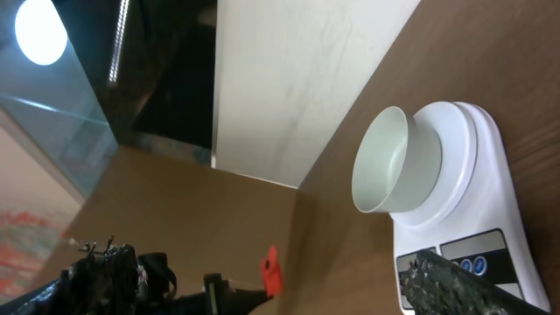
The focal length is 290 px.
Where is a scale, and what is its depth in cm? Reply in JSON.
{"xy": [464, 224], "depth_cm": 24.8}
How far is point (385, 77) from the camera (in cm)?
57.7
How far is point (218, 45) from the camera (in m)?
0.698
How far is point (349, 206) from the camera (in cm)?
57.8
